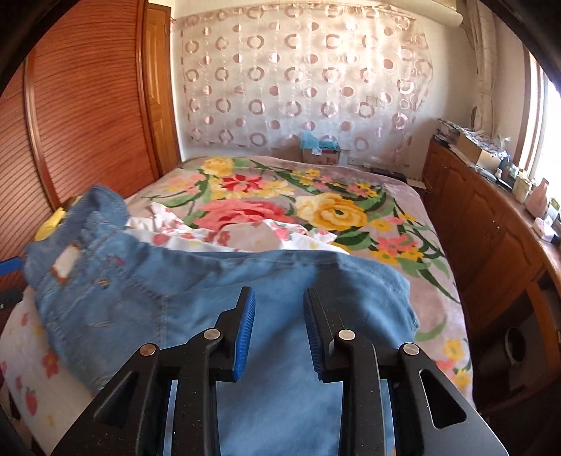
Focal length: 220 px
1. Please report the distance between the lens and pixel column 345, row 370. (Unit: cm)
Pixel column 345, row 370 sits 6.5 cm from the camera.
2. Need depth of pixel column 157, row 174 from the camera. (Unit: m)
Pixel column 157, row 174 lies at roughly 1.191 m from the camera.
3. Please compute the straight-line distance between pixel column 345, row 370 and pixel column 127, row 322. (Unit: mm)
From pixel column 345, row 370 to pixel column 127, row 322 it is 208 mm.
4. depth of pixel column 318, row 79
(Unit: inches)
From the viewpoint of this photo, pixel column 318, row 79 is 54.9 in away.
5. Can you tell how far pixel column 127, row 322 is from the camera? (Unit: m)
The depth of pixel column 127, row 322 is 0.172 m.
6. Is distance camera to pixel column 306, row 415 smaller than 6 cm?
Nope.
